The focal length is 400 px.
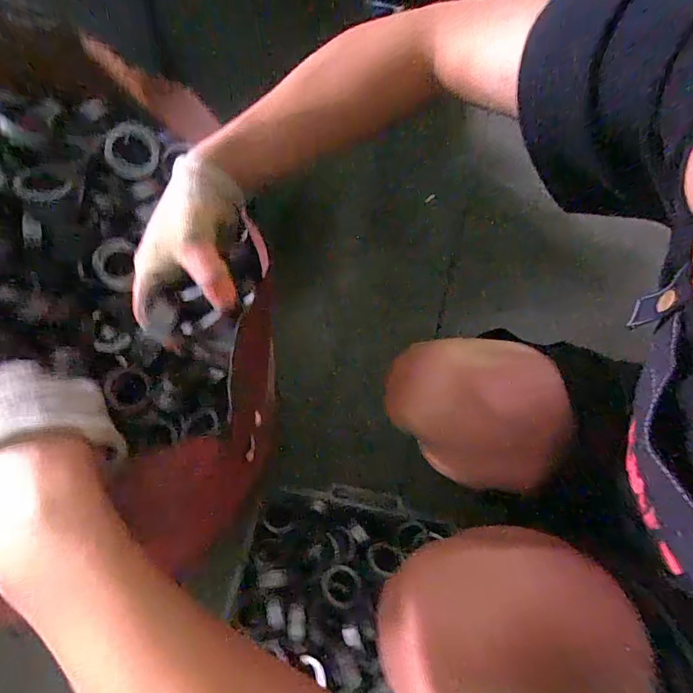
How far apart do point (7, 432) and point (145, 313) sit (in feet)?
0.420

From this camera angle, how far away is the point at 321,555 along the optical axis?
0.562 metres

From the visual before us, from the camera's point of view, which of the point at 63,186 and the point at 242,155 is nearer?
the point at 242,155

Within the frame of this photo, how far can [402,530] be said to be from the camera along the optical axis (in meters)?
0.589

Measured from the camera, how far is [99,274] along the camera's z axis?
48.0 centimetres

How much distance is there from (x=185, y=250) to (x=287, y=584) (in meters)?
0.455

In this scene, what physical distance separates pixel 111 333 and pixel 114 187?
0.171m

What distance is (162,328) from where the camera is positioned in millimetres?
309

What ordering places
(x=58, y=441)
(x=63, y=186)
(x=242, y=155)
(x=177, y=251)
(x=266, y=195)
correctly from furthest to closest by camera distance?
(x=63, y=186), (x=266, y=195), (x=242, y=155), (x=177, y=251), (x=58, y=441)

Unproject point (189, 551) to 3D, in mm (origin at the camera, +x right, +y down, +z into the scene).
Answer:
(-206, 269, 529)

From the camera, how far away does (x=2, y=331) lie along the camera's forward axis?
1.365 feet

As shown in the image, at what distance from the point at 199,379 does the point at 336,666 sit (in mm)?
377

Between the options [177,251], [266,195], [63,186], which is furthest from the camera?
[63,186]

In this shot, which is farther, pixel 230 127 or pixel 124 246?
pixel 124 246

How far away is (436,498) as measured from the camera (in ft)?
1.998

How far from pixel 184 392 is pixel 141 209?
225 millimetres

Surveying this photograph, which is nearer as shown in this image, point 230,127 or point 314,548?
point 230,127

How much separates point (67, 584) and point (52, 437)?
71mm

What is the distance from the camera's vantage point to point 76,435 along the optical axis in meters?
0.214

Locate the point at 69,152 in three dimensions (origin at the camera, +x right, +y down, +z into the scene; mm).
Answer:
(-308, -215, 448)

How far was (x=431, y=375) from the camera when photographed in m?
0.391

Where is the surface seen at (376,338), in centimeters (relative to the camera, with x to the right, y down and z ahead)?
(4.5, -1.2, 59.0)

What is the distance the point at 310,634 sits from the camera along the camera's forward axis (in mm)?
497
